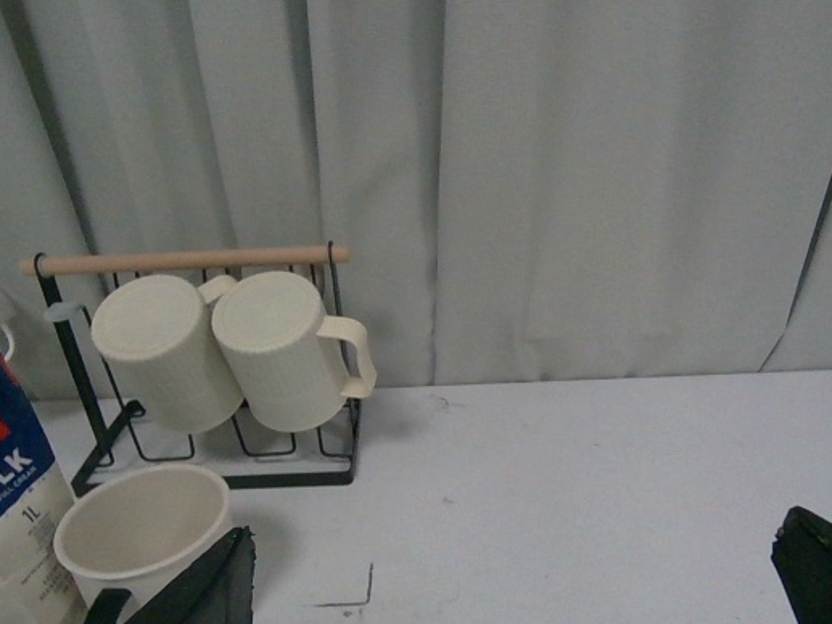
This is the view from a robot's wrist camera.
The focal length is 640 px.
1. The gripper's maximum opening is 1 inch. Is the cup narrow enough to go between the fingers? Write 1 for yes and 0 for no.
0
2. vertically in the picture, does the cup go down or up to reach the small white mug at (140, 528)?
Down
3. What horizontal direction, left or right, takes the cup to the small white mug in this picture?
Left
